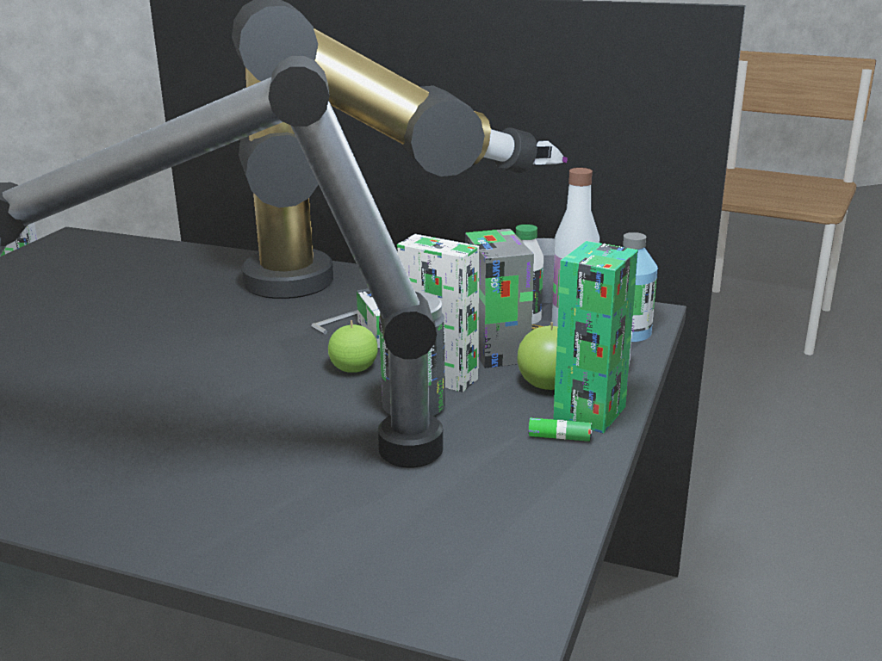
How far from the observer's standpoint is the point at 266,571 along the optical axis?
2.951ft

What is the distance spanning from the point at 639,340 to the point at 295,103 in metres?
0.654

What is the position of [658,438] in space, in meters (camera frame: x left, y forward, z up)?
(-0.442, 1.962, -0.220)

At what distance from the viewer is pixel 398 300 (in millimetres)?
984

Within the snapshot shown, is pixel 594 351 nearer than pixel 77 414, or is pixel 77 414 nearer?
pixel 594 351

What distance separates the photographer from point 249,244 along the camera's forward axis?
2123mm

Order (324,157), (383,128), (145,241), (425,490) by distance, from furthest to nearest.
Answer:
(145,241) > (383,128) > (425,490) > (324,157)

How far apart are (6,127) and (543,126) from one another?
2416 millimetres

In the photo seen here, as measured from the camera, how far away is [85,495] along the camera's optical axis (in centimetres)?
101.5

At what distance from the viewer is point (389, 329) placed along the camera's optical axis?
38.80 inches

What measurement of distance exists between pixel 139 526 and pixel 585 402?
50.3cm

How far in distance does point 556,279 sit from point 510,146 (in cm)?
27.6

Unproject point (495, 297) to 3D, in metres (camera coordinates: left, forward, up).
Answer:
(-0.070, 1.229, 0.042)

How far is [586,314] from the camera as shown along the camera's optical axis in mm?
1069

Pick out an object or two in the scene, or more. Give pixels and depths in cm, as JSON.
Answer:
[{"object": "box", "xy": [594, 333], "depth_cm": 107.2}]

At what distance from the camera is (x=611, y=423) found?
113.4 centimetres

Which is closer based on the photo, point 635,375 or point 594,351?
point 594,351

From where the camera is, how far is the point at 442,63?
1803 mm
